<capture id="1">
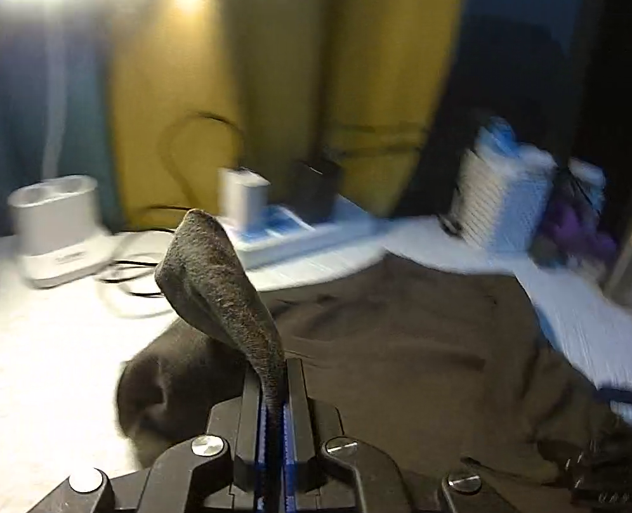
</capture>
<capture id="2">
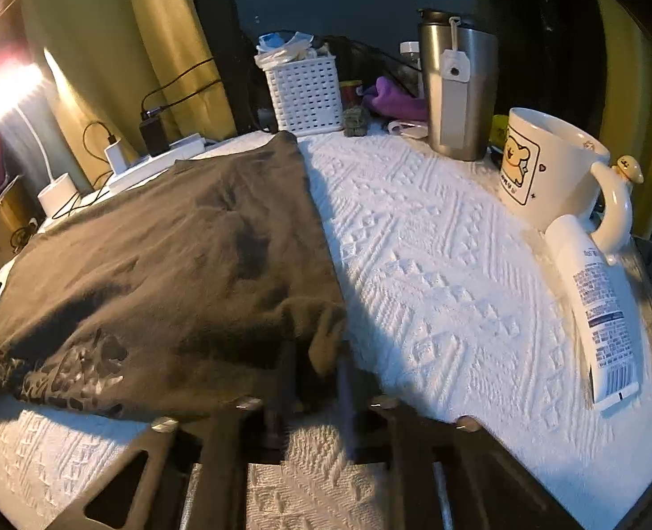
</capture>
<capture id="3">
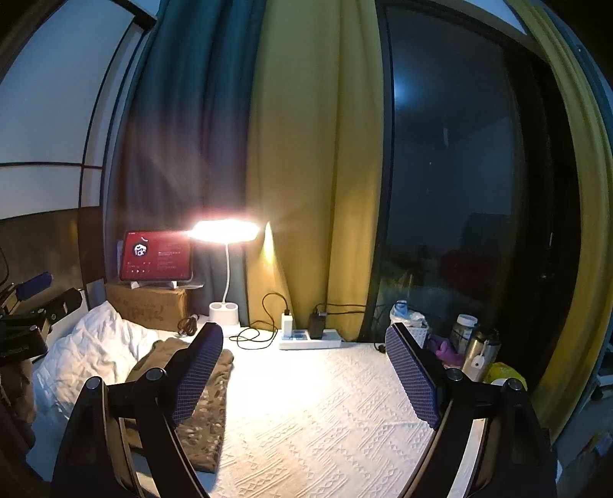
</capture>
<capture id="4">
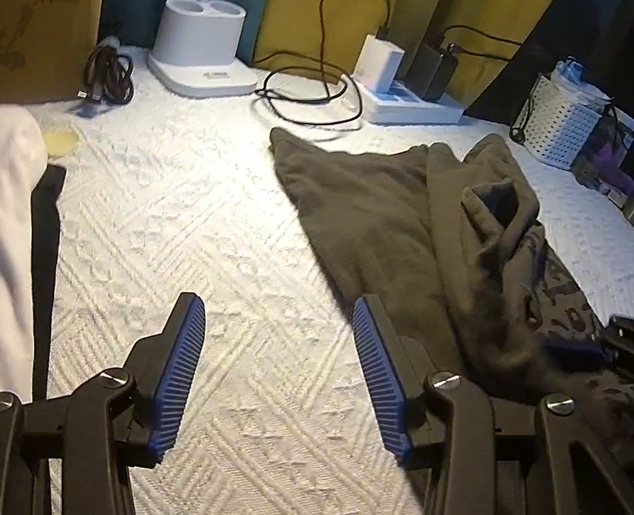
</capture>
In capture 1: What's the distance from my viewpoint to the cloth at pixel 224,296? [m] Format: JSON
{"answer_m": 0.105}
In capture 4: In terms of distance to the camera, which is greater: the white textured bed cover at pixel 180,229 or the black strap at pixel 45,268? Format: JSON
{"answer": "white textured bed cover"}
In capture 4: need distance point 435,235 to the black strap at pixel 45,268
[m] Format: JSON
{"answer_m": 0.244}
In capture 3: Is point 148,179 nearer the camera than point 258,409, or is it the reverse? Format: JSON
{"answer": "point 258,409"}
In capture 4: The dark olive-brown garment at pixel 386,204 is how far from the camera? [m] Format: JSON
{"answer_m": 0.280}
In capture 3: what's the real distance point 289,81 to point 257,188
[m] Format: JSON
{"answer_m": 0.296}
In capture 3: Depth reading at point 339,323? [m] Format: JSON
{"answer_m": 0.701}
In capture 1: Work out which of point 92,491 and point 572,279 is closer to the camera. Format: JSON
{"answer": "point 92,491"}
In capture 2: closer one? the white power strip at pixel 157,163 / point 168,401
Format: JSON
{"answer": "point 168,401"}
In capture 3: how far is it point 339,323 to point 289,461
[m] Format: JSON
{"answer_m": 0.455}
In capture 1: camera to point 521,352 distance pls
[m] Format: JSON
{"answer_m": 0.307}
